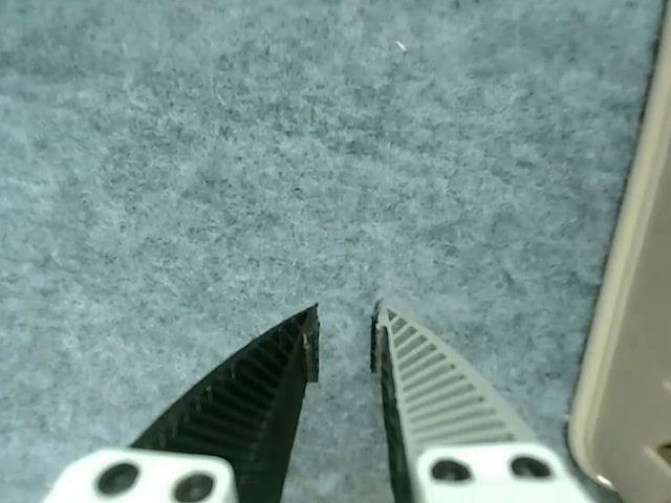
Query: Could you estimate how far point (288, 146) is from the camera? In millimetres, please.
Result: Around 121 millimetres.
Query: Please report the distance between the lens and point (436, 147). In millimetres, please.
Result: About 120 millimetres from the camera.
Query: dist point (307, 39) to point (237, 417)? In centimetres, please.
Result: 8.8 centimetres or so.
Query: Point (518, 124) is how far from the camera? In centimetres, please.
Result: About 11.8 centimetres.
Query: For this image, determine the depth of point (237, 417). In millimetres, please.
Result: Point (237, 417) sits about 89 millimetres away.
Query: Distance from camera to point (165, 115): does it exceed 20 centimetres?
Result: No.
